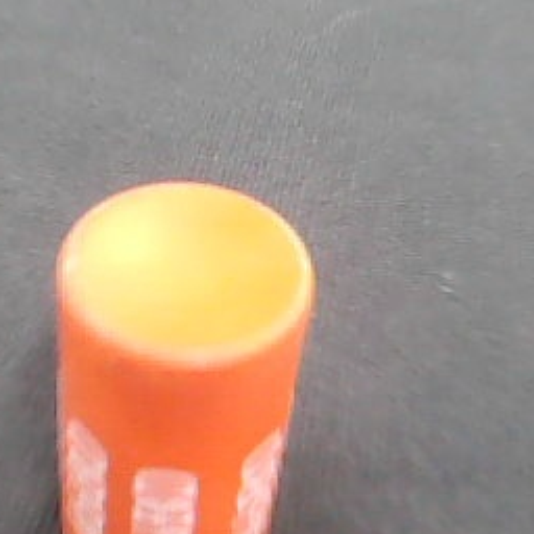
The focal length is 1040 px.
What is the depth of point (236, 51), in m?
0.361
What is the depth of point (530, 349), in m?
0.270
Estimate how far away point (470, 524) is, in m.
0.229
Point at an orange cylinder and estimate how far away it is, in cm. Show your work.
Position in the image: (184, 278)
Opposite edges: (59, 401), (293, 401)
Size in the image = 293 − 59 = 234 px
Real size ≈ 4.0 cm
Distance = focal length × real size ÷ size in the image = 1040 × 4.0 ÷ 234 = 17.8 cm
